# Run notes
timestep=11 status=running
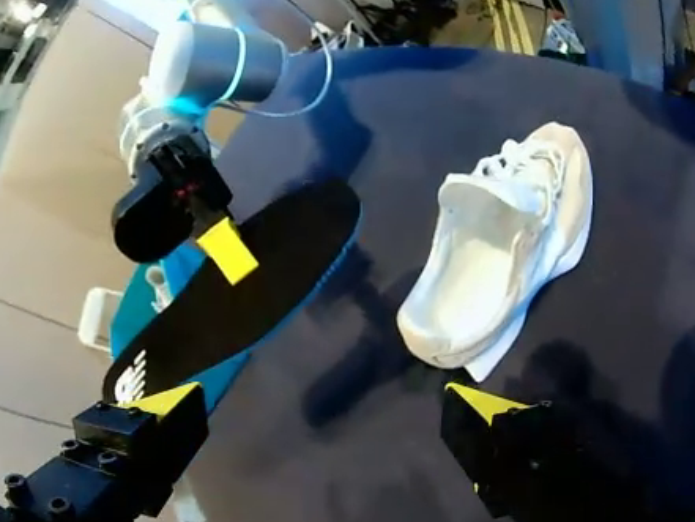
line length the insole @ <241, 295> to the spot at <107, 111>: 238.4 cm
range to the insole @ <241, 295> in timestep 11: 19.4 cm
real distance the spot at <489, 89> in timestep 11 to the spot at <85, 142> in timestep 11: 247.5 cm
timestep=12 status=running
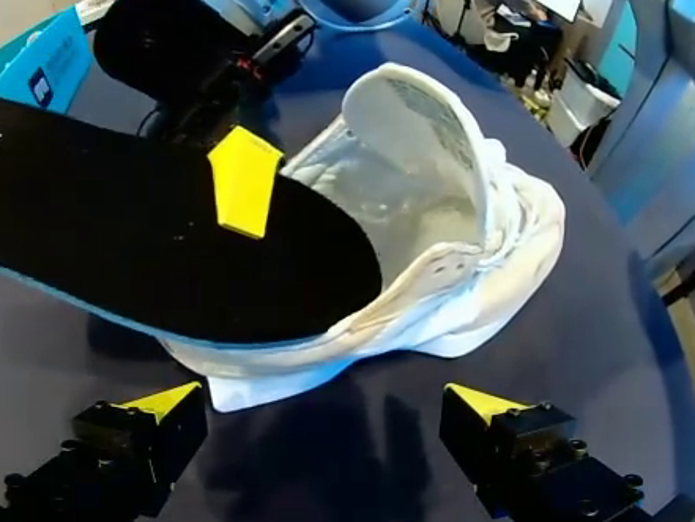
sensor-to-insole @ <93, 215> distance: 7.4 cm
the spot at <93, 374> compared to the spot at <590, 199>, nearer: The spot at <93, 374>
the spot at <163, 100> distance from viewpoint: 15.7 cm
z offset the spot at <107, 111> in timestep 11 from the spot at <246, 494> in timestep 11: 125.1 cm
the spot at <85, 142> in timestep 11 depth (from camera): 169.9 cm
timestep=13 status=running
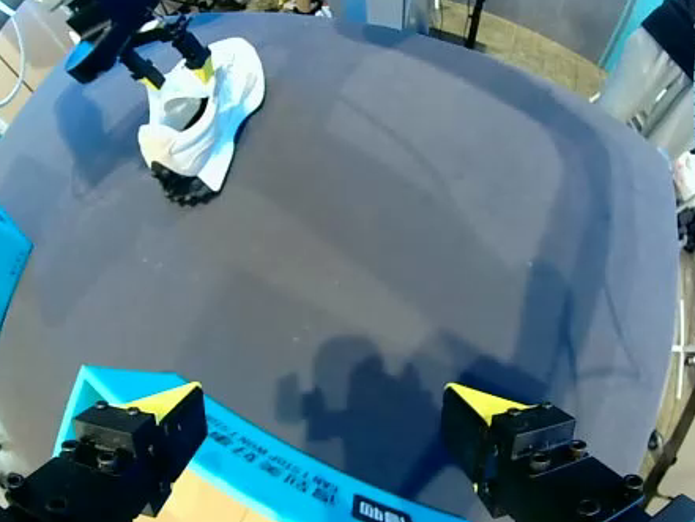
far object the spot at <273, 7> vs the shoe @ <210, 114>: The spot at <273, 7>
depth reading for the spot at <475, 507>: 25.9 cm
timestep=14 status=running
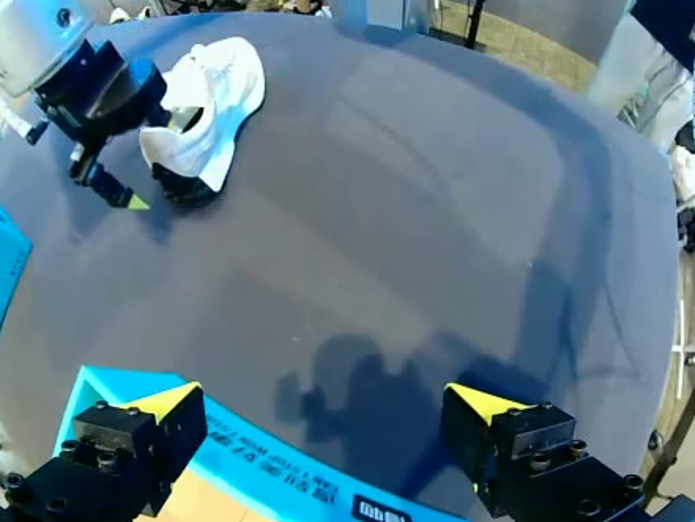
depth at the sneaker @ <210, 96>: 34.8 cm
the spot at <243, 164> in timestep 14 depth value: 40.9 cm
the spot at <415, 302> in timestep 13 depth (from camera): 33.8 cm
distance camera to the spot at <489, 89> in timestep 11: 42.5 cm
